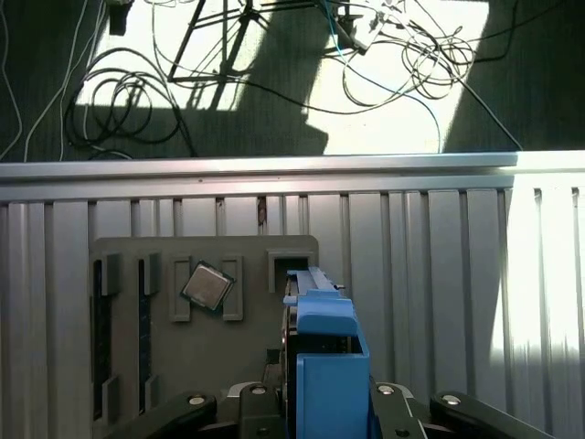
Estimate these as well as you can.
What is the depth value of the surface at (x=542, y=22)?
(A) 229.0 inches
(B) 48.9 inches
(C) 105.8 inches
(B)
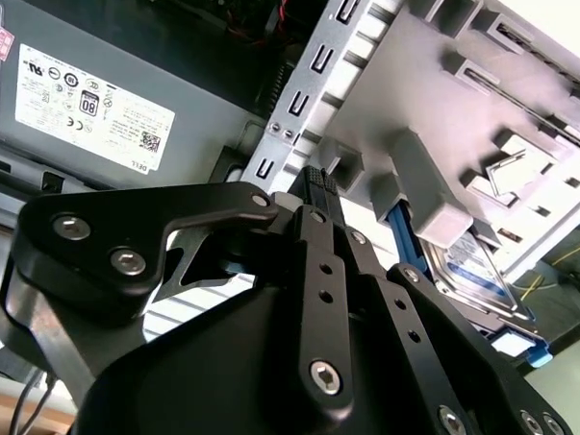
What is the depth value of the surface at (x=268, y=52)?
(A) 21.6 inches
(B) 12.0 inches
(B)
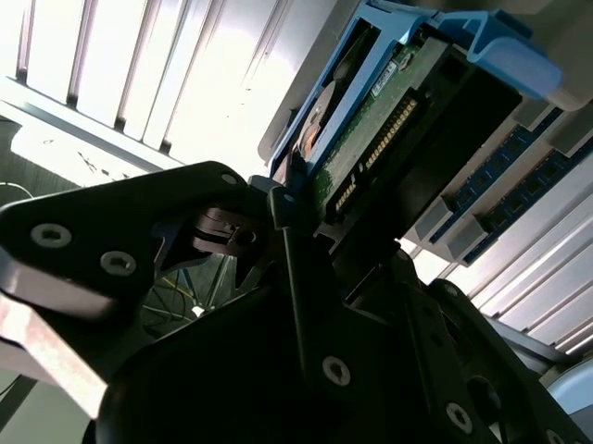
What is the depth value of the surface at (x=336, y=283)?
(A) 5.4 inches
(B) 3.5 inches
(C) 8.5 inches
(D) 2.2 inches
(B)
